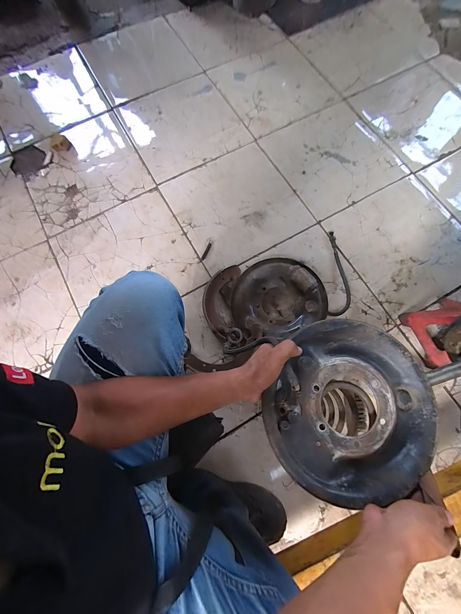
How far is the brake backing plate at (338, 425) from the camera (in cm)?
39.4
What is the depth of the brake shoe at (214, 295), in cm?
75.7
